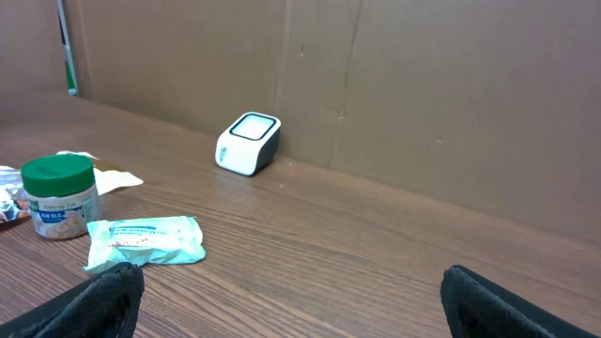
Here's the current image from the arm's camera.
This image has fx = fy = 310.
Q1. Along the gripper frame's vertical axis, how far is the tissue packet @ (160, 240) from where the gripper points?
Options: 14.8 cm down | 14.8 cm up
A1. 14.8 cm down

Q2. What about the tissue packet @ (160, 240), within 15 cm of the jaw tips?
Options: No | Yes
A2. No

